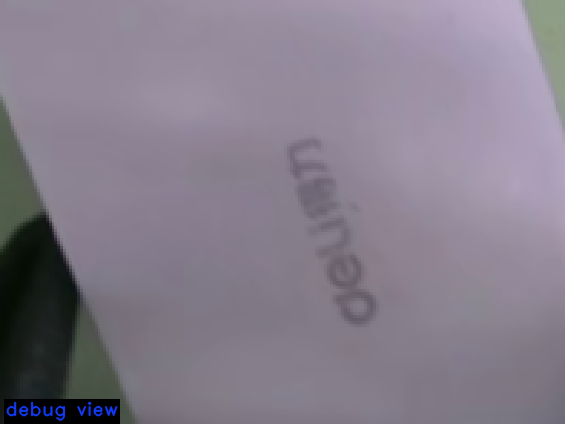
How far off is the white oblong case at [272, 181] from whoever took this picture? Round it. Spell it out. ten centimetres
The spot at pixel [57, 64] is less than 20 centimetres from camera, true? yes
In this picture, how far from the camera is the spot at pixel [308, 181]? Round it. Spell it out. ten centimetres
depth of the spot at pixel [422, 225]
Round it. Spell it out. ten centimetres
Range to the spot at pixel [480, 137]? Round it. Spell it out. ten centimetres
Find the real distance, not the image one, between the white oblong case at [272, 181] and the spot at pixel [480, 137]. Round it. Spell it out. two centimetres
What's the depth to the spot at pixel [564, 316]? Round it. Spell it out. ten centimetres
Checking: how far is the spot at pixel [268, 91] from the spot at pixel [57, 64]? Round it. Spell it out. two centimetres
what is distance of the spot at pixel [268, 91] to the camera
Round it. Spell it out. ten centimetres
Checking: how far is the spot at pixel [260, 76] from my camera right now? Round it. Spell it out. ten centimetres
